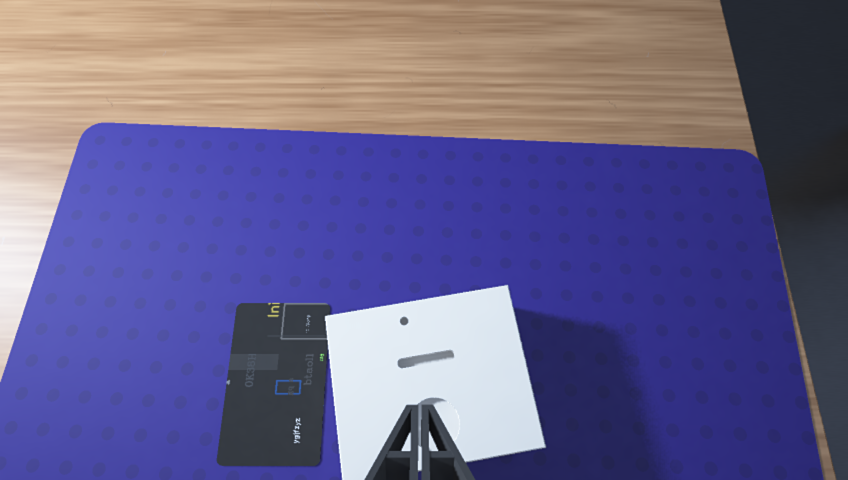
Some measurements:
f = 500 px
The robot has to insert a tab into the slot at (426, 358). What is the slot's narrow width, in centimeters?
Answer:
0.5
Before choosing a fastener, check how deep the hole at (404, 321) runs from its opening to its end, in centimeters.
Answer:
0.4
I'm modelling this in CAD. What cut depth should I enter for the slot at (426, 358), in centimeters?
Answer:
0.5
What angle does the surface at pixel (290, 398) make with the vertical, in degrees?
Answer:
90
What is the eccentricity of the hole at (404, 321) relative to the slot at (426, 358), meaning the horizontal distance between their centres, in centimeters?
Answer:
2.1
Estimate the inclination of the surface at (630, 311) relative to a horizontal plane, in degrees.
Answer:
0
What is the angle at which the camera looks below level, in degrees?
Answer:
70
